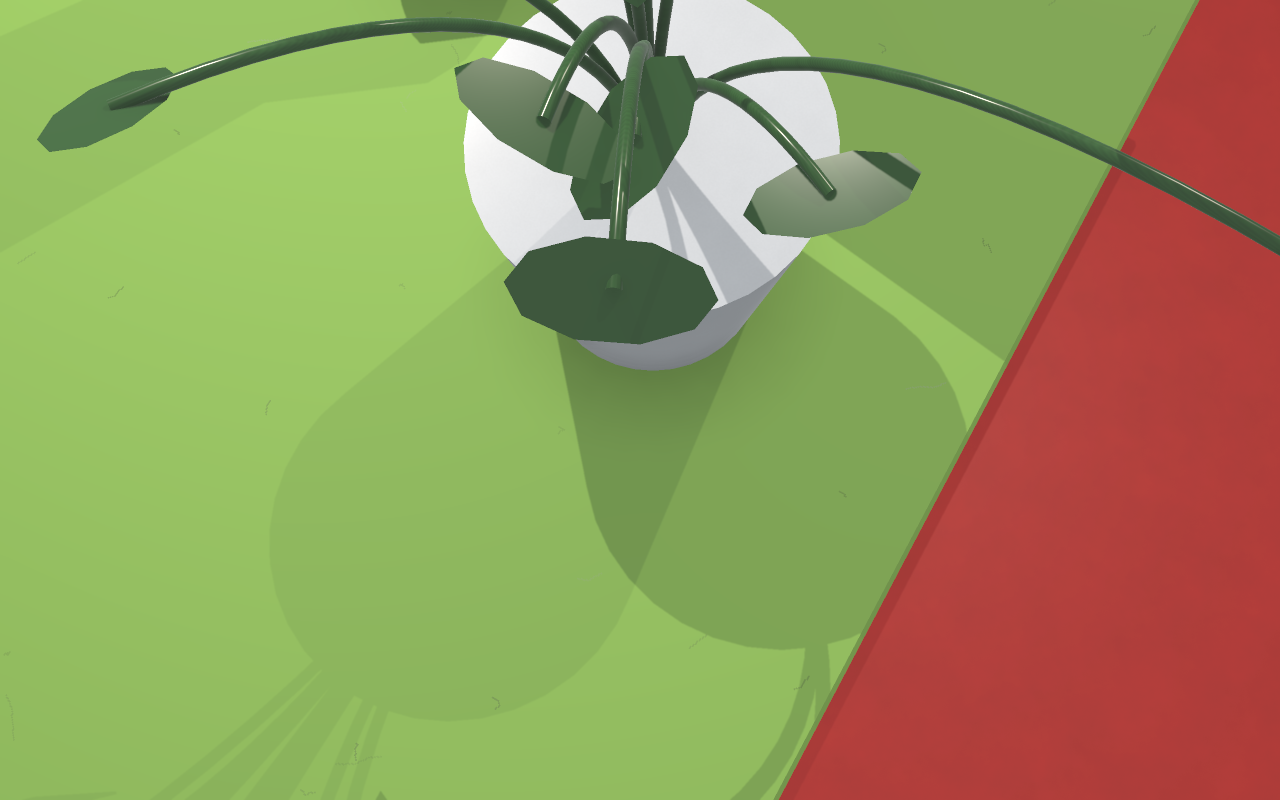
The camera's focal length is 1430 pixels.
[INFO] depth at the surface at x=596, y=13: 53.7 cm
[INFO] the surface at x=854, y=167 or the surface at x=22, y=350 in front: The surface at x=854, y=167
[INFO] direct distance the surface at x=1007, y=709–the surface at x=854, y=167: 121.5 cm
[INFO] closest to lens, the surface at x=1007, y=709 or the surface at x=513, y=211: The surface at x=513, y=211
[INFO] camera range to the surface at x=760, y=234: 51.0 cm
